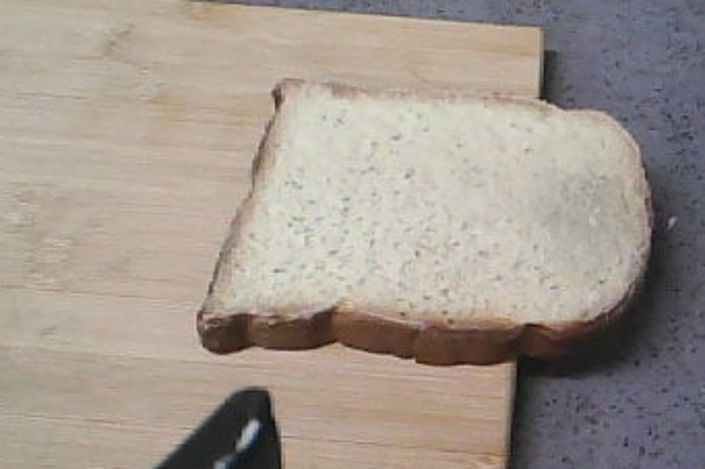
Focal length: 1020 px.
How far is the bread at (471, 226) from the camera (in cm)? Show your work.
Actual span ≈ 13.5 cm
Opposite edges: (237, 215), (650, 236)
Apparent span = √((650 − 237)² + (236 − 215)²) = 414 px
Depth = focal length × actual span ÷ apparent span = 1020 × 13.5 ÷ 414 = 33.3 cm
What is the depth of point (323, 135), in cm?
35.8
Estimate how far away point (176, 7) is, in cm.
43.0
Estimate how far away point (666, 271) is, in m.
0.362
